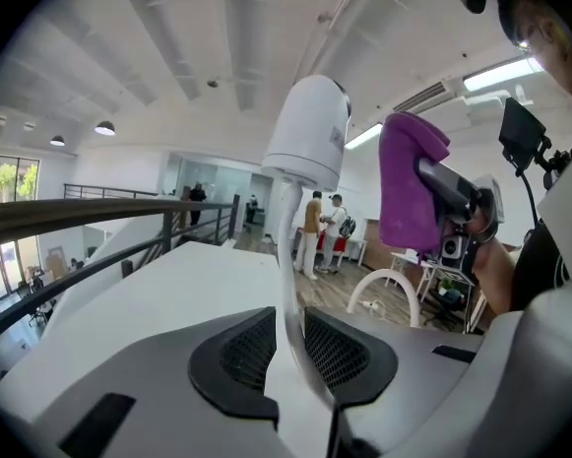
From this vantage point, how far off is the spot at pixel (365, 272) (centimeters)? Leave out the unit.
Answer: 356.0
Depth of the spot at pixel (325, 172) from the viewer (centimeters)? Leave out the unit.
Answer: 11.4
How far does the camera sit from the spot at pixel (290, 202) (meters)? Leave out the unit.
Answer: 0.139
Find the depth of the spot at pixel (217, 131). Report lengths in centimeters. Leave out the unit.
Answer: 358.7
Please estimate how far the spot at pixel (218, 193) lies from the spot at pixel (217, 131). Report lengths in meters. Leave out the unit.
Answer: 2.384
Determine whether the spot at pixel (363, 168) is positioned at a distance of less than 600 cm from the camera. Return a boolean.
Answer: True
